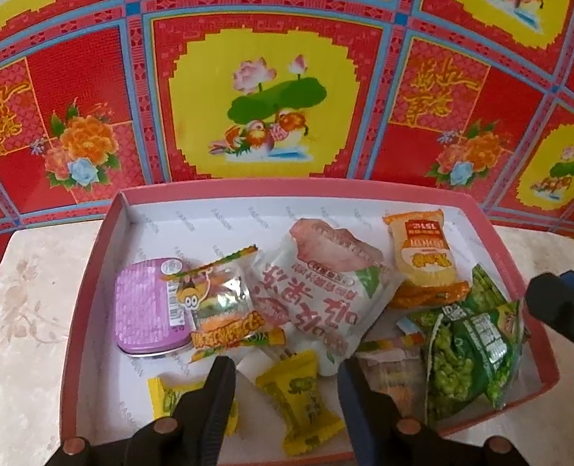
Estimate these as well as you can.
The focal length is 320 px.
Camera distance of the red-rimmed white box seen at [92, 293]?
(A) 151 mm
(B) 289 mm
A
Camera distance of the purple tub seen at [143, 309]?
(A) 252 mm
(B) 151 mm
B
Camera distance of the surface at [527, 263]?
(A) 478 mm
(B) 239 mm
B
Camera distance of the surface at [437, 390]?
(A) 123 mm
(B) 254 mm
A
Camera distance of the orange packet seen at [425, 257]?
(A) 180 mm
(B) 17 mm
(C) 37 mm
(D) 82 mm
A
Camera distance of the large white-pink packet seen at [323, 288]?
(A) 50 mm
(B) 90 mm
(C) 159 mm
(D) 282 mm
C
